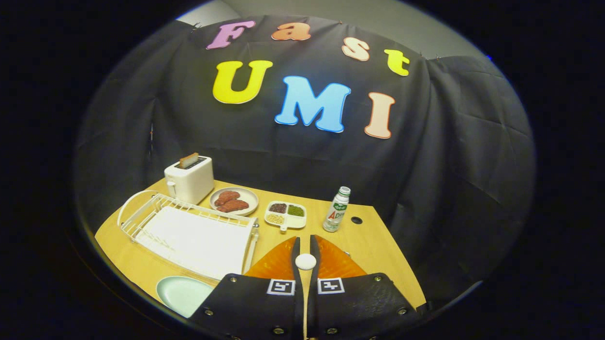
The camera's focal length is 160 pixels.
Query: Compared with the point at <370, 200>, is the wooden table at <371, 251> closer to the camera? Answer yes or no.
Result: yes
Query: Compared with the point at <278, 89>, is the small bottle at <336, 209> closer to the camera? Answer yes or no.
Result: yes
Query: Compared with the white toaster at <190, 179>, is the point at <398, 173> closer to the camera? Answer yes or no.
Result: no
Query: Compared with the point at <334, 222>, is the point at <411, 194> closer to the camera? Answer yes or no.
Result: no
